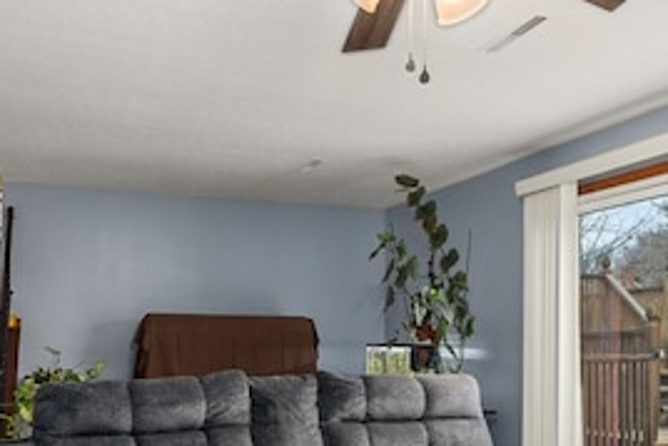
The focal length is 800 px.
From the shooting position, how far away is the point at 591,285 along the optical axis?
183 inches

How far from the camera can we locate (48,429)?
2.94m

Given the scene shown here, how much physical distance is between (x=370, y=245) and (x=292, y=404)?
4138 mm

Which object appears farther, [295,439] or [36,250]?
[36,250]

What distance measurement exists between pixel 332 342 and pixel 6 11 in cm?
472

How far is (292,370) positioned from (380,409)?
10.5 feet

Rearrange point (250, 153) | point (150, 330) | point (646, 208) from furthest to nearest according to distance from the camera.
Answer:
point (150, 330)
point (250, 153)
point (646, 208)

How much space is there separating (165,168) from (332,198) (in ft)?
5.41

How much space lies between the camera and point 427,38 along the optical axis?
330cm

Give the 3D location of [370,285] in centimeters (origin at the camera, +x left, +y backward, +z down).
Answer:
(-34, -740, 60)

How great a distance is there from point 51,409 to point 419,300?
310cm

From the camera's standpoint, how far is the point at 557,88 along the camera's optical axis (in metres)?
3.87

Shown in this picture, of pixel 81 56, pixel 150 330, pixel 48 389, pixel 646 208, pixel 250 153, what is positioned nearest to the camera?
pixel 48 389

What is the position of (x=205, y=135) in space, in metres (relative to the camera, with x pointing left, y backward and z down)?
(0.76, -4.89, -0.50)

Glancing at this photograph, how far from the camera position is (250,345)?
6.55 m

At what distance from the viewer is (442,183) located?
616 cm

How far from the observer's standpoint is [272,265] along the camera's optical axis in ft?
23.4

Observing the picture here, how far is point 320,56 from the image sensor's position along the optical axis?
3.51 meters

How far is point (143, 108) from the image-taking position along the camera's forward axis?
434 cm

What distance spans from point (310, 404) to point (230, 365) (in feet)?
10.4

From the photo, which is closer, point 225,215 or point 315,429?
point 315,429

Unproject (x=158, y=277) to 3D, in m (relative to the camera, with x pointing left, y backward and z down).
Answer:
(1.50, -6.84, 0.49)

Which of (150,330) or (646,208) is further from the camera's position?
(150,330)
